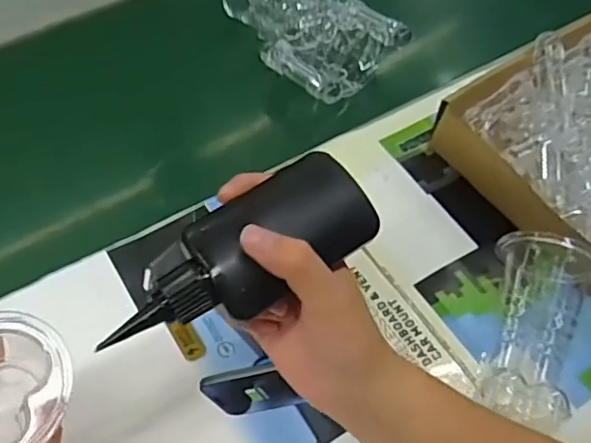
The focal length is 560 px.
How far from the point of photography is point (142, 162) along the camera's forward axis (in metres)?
0.681

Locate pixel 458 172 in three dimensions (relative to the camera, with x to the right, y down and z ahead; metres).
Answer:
(0.144, -0.044, 0.527)

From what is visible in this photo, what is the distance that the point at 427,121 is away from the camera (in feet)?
1.809

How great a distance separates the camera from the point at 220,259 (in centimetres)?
26.8

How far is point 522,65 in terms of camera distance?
536 millimetres

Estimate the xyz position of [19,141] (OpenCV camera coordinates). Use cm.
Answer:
(-31.5, -9.1, 61.2)

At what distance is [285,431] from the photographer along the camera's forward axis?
39.1cm

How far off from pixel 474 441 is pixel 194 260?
0.595ft

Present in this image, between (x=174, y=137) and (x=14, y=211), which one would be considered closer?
(x=14, y=211)

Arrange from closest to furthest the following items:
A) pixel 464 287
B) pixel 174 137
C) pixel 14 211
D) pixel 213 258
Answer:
1. pixel 213 258
2. pixel 464 287
3. pixel 14 211
4. pixel 174 137

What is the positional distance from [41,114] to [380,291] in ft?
1.417

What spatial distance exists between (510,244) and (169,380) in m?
0.278

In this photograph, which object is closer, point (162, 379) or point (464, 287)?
point (162, 379)

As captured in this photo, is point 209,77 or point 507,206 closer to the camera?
point 507,206

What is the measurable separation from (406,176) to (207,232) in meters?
0.290

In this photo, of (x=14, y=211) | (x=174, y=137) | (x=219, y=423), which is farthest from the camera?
(x=174, y=137)

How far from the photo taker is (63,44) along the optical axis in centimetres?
61.1

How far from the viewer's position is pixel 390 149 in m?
0.543

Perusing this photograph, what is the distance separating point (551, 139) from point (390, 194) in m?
0.133

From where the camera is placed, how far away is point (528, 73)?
1.765 ft

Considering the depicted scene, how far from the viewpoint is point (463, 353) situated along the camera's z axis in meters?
0.436

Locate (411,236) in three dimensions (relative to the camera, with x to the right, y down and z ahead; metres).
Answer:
(0.096, 0.013, 0.486)

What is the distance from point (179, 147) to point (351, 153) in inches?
9.82
